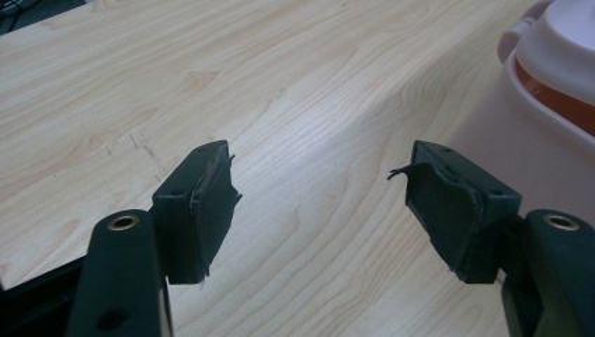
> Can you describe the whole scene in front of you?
I see a light wood-grain surface with a few dark scuff marks on it. My two black gripper fingers reach in from the bottom, with worn, torn-looking material on their inner edges. On the right is a pale pink plastic container with an orange-red area showing through its opening, and something dark is in the top left corner.
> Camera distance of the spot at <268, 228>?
Roughly 225 mm.
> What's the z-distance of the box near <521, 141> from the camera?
Roughly 137 mm from the viewpoint.
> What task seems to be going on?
Unclear; perhaps moving near a pink container
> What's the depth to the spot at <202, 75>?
Roughly 296 mm from the viewpoint.
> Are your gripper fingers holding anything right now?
No, there is nothing between the fingers.
